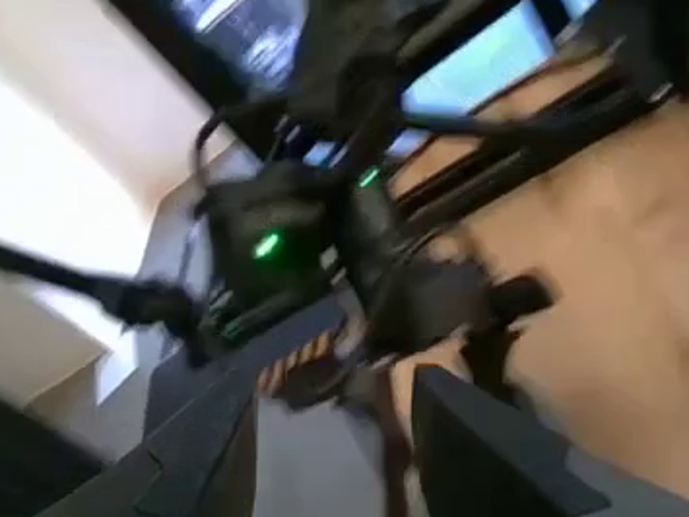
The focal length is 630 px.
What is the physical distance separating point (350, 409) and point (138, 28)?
1.237 ft

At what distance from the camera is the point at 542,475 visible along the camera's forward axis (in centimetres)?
6.9

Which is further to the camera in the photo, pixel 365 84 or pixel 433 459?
pixel 365 84

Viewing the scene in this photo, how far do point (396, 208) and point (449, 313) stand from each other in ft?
0.226

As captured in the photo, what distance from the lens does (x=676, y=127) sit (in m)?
0.563

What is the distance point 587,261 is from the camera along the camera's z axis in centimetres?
53.1

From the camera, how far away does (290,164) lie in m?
0.371

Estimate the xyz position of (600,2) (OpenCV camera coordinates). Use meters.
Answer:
(0.235, -0.236, 0.625)

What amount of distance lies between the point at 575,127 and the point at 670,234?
0.151 metres

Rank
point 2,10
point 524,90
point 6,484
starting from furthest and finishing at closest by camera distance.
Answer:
1. point 2,10
2. point 6,484
3. point 524,90

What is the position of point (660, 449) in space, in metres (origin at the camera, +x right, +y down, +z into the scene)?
(0.191, 0.117, 0.402)

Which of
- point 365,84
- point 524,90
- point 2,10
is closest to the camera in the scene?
point 365,84

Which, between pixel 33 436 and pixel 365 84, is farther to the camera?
pixel 33 436

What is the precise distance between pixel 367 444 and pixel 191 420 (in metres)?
0.488

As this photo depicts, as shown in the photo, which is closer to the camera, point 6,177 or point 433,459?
point 433,459

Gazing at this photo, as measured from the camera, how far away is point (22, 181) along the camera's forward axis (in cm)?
272.0

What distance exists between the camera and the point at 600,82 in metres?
0.639

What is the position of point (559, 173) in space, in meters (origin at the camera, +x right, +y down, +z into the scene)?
(0.197, -0.077, 0.614)

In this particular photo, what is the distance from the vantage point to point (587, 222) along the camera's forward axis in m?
0.557

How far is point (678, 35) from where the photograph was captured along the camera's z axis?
0.578m

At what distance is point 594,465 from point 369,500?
473mm

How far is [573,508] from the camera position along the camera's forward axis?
63 millimetres

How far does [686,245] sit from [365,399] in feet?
0.928
